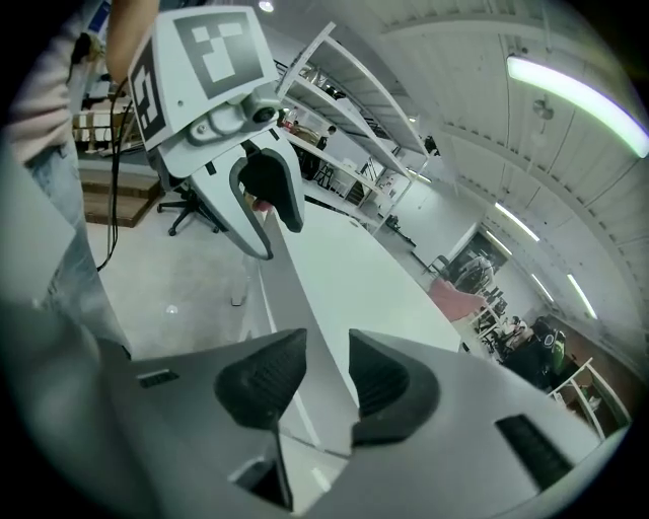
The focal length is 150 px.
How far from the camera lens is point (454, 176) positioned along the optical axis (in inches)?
129.95

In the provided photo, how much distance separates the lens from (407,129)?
1426 mm

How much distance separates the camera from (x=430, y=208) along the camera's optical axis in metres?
4.86

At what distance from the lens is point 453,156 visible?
2.63 metres

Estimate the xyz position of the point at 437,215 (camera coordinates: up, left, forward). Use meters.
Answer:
(1.369, -4.016, 4.700)

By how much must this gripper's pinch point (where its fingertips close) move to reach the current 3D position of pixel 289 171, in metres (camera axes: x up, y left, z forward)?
(0.136, 0.030, 0.035)

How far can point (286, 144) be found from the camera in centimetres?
13.6

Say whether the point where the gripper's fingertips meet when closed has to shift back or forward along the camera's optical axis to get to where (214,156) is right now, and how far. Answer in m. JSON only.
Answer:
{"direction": "back", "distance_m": 0.024}

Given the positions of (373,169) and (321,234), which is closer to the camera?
(321,234)

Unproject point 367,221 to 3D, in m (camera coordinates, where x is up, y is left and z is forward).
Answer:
(0.475, -0.616, 2.196)

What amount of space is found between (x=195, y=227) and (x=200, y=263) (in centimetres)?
45.8

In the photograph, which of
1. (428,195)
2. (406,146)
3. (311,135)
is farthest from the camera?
(428,195)

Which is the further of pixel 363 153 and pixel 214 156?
pixel 363 153

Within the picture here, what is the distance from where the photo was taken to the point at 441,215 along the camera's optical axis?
459.8cm

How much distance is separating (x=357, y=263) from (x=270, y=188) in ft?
1.24

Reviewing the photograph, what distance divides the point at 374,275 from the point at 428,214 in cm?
592.1

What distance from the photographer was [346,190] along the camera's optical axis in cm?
448.2

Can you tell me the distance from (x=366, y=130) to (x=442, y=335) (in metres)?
1.72

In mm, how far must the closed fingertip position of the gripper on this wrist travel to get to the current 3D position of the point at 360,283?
309

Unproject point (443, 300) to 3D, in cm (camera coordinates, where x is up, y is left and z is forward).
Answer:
(-66.8, -165.7, 178.8)

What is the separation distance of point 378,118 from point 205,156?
2428 mm

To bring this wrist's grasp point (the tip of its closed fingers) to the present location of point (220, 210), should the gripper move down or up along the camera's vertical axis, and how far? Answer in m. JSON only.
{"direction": "up", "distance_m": 0.083}

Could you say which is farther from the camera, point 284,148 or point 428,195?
point 428,195

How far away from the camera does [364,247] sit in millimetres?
629

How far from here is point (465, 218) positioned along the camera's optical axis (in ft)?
13.27

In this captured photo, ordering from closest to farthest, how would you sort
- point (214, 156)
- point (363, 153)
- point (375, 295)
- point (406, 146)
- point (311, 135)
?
point (214, 156) → point (375, 295) → point (311, 135) → point (406, 146) → point (363, 153)

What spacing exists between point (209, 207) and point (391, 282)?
0.54m
